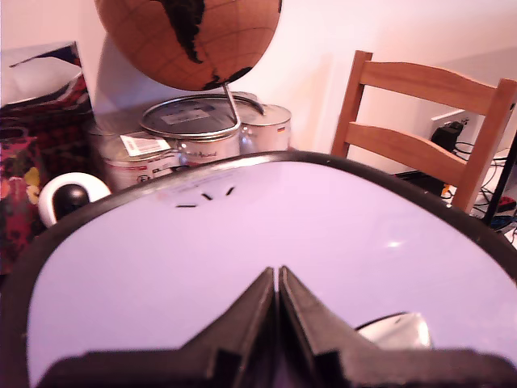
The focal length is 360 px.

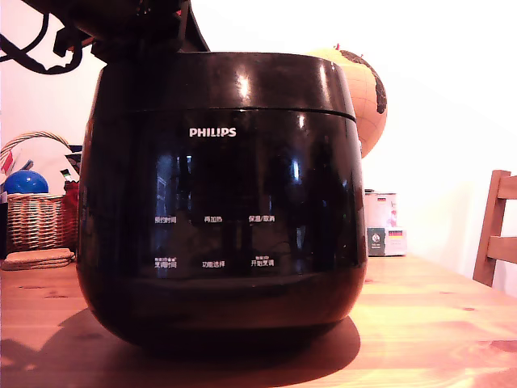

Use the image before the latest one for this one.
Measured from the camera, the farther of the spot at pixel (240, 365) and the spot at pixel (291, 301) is the spot at pixel (291, 301).
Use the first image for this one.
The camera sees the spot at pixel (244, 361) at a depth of 7.5 centimetres.
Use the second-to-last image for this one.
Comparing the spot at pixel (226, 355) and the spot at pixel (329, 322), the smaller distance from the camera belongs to the spot at pixel (226, 355).
